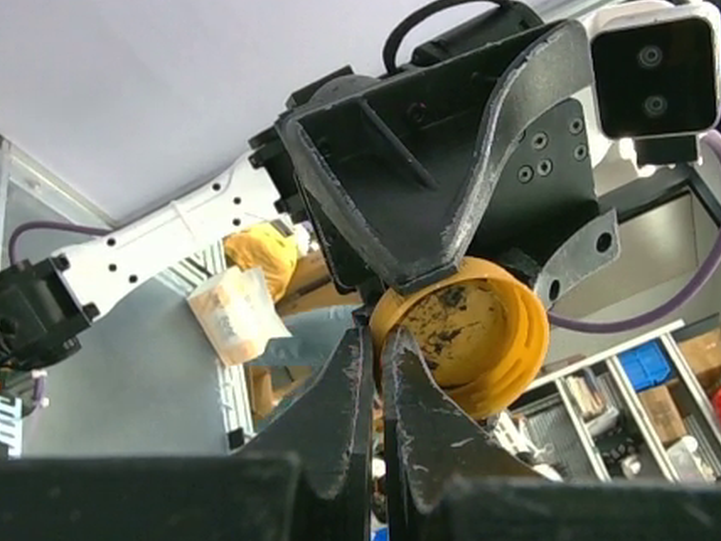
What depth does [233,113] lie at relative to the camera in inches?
34.50

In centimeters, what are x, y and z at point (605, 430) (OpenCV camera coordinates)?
(135.0, 88.0, 359.8)

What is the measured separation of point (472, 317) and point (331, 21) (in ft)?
2.364

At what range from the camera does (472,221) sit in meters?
0.158

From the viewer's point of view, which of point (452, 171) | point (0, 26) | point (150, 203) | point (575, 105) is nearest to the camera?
point (452, 171)

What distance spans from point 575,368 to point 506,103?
12.303 feet

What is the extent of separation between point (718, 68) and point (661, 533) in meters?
0.248

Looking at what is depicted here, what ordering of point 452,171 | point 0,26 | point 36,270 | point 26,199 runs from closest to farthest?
point 452,171
point 36,270
point 0,26
point 26,199

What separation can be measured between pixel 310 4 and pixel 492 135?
26.05 inches

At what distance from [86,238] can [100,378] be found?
0.209 metres

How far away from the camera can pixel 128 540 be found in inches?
1.33

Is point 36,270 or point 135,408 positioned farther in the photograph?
point 135,408

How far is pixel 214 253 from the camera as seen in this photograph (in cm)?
125.5

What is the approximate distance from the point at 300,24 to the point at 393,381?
0.752 metres

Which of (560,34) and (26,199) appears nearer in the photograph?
(560,34)

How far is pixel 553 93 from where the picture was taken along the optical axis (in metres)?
0.203

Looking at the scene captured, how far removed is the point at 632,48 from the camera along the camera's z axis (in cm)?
24.3

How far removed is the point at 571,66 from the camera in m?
0.208

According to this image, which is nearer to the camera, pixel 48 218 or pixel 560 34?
pixel 560 34

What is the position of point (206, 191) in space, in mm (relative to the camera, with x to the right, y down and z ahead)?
(-136, -70, 585)

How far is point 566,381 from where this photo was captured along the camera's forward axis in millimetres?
3704

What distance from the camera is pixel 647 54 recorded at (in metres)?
0.242

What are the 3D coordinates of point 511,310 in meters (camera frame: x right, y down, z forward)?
(0.035, 0.009, 0.152)
